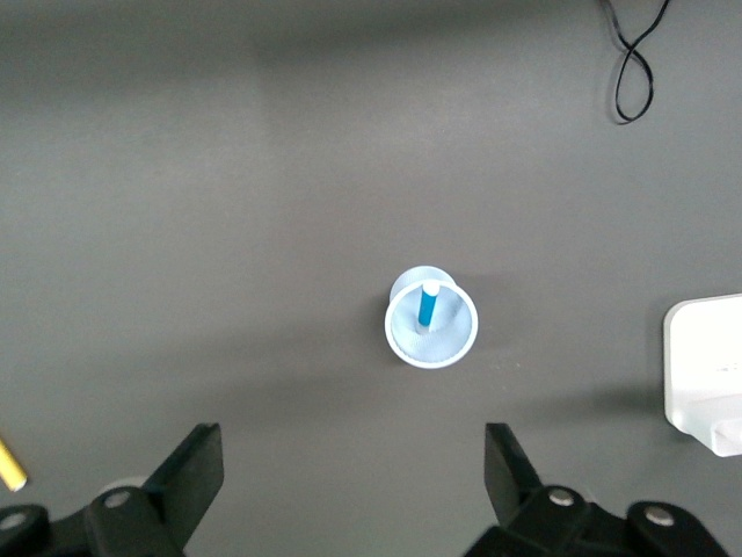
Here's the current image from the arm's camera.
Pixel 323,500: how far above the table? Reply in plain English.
It's 0.0 centimetres up.
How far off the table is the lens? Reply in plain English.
It's 51.8 centimetres up.
